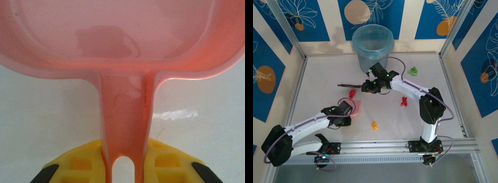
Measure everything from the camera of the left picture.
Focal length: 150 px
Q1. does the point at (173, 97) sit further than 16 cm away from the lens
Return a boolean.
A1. False

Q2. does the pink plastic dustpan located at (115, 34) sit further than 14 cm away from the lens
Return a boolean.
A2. False

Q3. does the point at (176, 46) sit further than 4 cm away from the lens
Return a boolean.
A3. True

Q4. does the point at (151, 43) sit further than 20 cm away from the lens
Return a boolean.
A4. False

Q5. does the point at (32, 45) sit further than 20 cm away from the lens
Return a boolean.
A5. False

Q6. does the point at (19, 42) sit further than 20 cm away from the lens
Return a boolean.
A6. False

